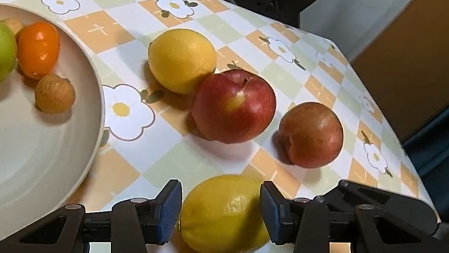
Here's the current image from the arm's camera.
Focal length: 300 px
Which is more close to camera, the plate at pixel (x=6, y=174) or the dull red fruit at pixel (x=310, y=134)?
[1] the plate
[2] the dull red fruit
[1] the plate
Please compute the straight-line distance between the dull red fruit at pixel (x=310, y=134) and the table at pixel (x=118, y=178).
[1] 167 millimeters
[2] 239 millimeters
[1] 167 millimeters
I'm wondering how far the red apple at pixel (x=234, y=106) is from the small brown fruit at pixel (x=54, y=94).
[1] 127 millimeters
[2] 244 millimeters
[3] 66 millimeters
[1] 127 millimeters
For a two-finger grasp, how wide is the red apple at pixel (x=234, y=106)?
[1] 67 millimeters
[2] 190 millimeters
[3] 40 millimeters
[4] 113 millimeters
[1] 67 millimeters
